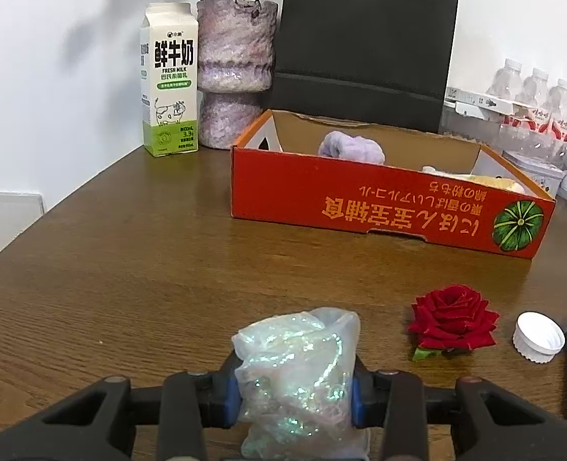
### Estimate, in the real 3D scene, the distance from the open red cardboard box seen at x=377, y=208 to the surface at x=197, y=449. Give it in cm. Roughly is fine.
30

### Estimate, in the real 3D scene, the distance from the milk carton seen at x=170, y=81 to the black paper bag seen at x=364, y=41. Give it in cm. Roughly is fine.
28

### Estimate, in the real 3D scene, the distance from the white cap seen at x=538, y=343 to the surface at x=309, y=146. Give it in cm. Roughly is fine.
42

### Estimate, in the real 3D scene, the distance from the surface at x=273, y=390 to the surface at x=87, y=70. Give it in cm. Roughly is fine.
77

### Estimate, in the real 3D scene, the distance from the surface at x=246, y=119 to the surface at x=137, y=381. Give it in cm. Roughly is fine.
46

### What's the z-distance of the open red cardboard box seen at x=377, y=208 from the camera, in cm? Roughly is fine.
34

